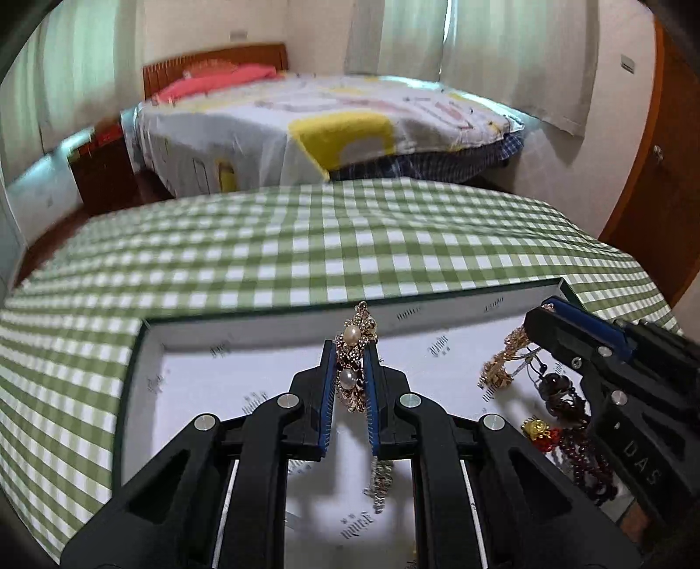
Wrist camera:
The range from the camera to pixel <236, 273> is 8.5 inches.
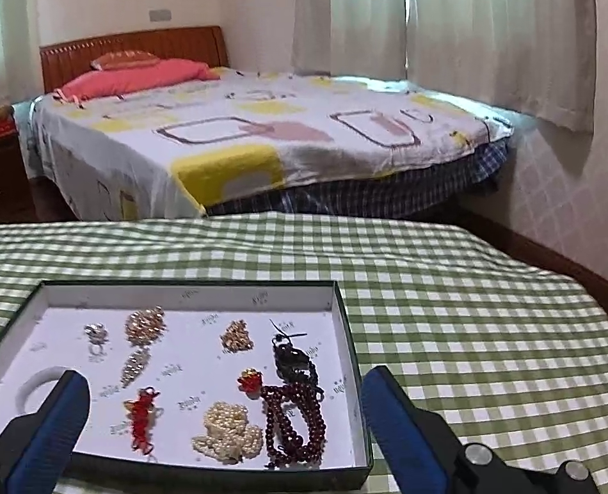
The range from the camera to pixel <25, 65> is 68.2 inches.
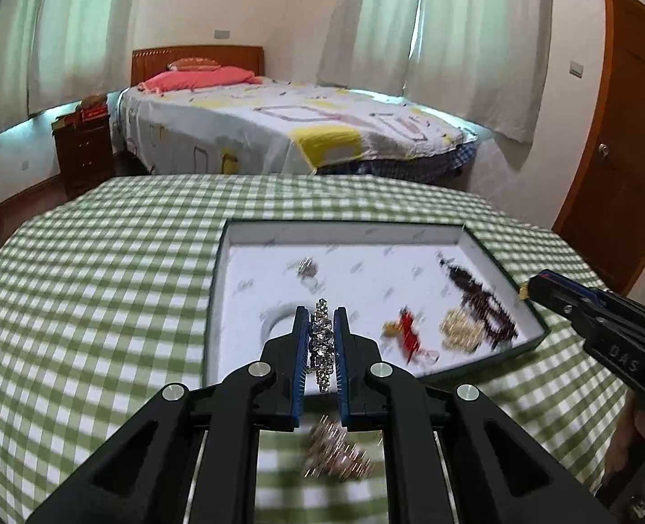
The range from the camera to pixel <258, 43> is 84.5 inches.
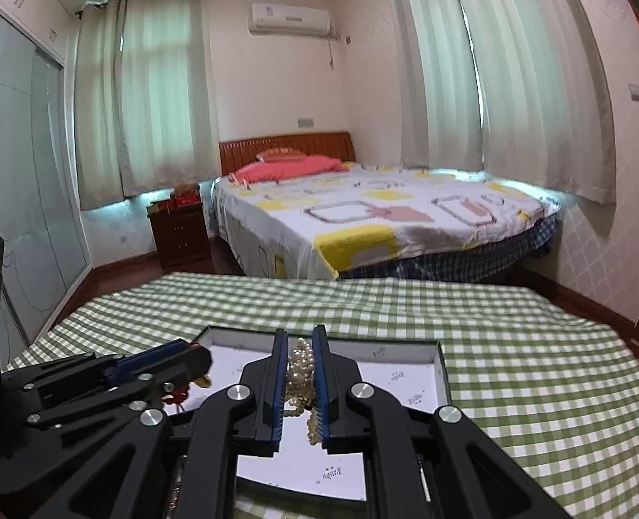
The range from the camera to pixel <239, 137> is 95.1 inches.
